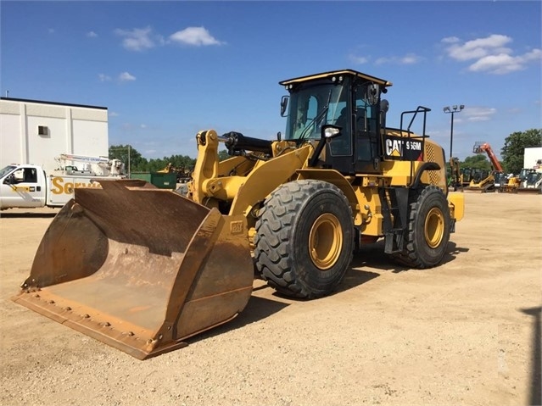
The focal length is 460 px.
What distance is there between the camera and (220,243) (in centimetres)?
401

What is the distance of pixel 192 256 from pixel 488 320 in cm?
308

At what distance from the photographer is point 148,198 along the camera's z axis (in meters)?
4.47

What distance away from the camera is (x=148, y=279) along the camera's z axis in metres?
5.07

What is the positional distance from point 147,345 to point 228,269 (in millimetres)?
940

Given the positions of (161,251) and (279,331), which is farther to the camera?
(161,251)

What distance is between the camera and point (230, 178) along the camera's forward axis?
554 centimetres

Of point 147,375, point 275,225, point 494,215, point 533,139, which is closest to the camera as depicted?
point 147,375

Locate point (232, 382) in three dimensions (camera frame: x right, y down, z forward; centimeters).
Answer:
(-27, 127, 323)

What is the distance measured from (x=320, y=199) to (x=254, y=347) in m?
1.93

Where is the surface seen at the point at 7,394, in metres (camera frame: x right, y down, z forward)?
(-1.75, 1.27, 3.05)

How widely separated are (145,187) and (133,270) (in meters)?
1.23

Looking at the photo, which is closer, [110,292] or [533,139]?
[110,292]

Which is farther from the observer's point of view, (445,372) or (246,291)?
(246,291)

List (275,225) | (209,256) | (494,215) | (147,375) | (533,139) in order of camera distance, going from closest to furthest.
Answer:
(147,375) → (209,256) → (275,225) → (494,215) → (533,139)

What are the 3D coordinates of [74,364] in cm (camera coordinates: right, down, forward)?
(-151, 123, 352)

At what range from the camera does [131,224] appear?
203 inches

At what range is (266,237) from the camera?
475 centimetres

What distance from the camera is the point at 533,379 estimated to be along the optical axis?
10.9 ft

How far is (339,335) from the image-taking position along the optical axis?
416 centimetres

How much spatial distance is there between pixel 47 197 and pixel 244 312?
1352 cm

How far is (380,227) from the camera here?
6.47 m

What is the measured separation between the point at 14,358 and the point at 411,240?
5.27m
